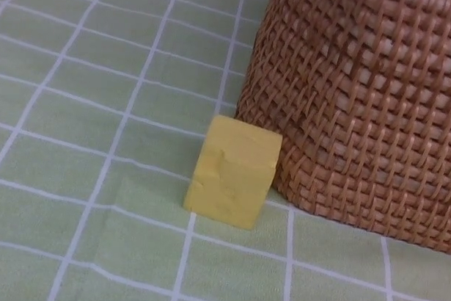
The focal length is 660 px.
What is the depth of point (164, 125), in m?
0.357
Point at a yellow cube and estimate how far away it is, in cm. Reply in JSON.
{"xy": [235, 172], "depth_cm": 29.2}
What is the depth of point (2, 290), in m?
0.255
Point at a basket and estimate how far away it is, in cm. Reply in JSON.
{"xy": [431, 105], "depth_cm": 28.1}
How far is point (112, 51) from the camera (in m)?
0.401
